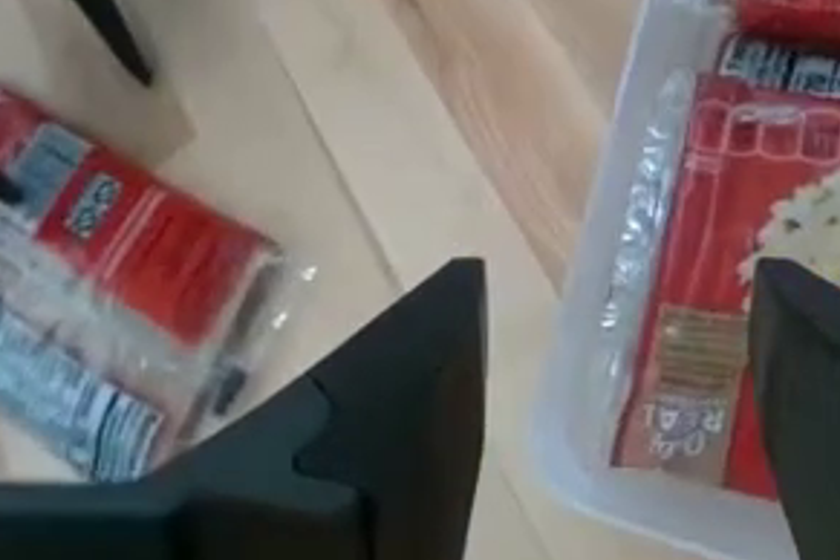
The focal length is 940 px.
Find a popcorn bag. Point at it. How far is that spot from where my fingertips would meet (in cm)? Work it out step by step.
Where the fingertips would meet: at (621, 302), depth ≈ 10.9 cm
Popcorn bag: at (90, 298), depth ≈ 33.2 cm
Forward = object depth - fingertip depth = 33.2 - 10.9 = 22.3 cm
Right of the fingertips ≈ -16.7 cm
Down from the fingertips ≈ 3.7 cm
Distance = √(forward² + right² + down²) = √(22.3² + (-16.7)² + 3.7²) = 28.1 cm
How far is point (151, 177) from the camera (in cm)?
34.1
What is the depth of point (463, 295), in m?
0.094
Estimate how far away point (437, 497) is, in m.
0.076
